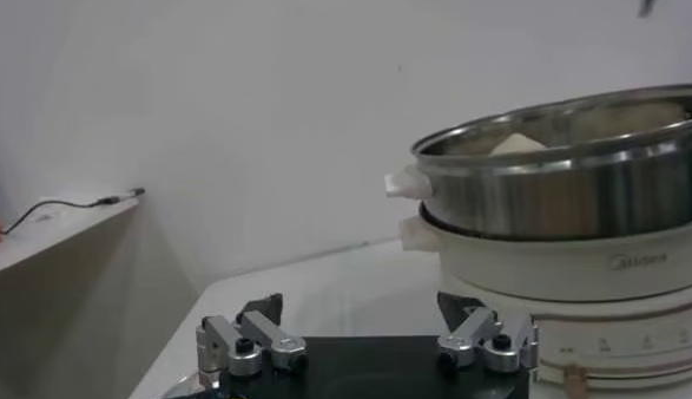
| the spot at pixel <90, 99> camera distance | 71.1 cm |
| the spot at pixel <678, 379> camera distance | 30.5 cm |
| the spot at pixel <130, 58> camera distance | 69.4 cm |
